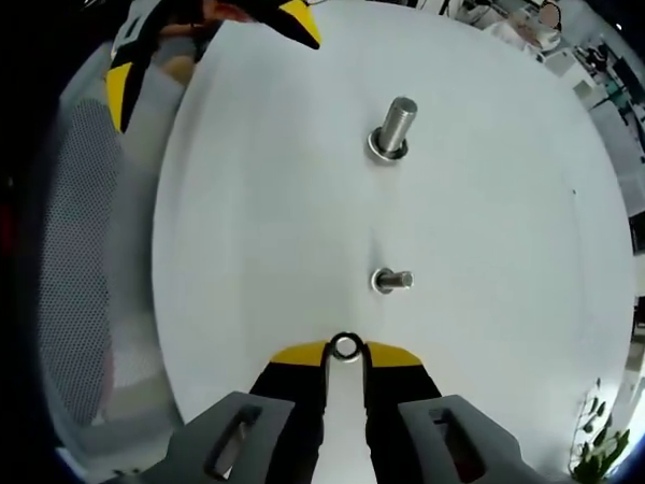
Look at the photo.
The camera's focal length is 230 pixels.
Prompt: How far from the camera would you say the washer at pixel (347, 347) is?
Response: Approx. 125 mm.

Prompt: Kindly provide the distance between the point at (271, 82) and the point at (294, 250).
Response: Approx. 198 mm.

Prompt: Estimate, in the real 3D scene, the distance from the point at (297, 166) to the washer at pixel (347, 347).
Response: Approx. 150 mm.

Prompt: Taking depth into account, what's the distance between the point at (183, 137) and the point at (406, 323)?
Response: Approx. 293 mm.

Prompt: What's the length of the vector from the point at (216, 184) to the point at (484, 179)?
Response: Approx. 268 mm.

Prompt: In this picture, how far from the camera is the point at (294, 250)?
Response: Approx. 178 mm.

